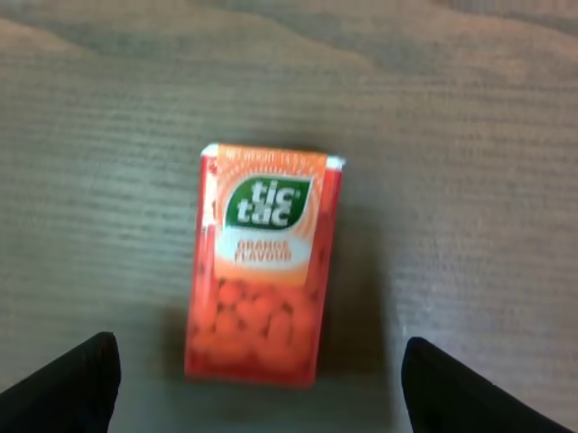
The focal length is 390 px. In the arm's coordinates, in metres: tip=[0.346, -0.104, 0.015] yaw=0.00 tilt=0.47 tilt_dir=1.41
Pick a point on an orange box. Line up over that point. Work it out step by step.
Orange box: pixel (264, 271)
Where the gripper would land: (253, 350)
Gap right in the picture ≈ 0.002 m
Gap up in the picture ≈ 0.022 m
Picture right, in the arm's axes = (cos(yaw), sin(yaw)) = (cos(0.00), sin(0.00)) = (1.000, 0.000)
Picture up, in the arm's axes = (-sin(yaw), cos(yaw)) = (0.000, 1.000)
Move = gap right × picture right + gap up × picture up = 0.002 × (1.000, 0.000) + 0.022 × (0.000, 1.000) = (0.002, 0.022) m
Target = tip + move = (0.346, -0.104) + (0.002, 0.022) = (0.348, -0.082) m
Length of the move = √(0.002² + 0.022²) = 0.022 m
Lined up before the move (within 0.02 m)? 0.022 ≥ 0.02, so no
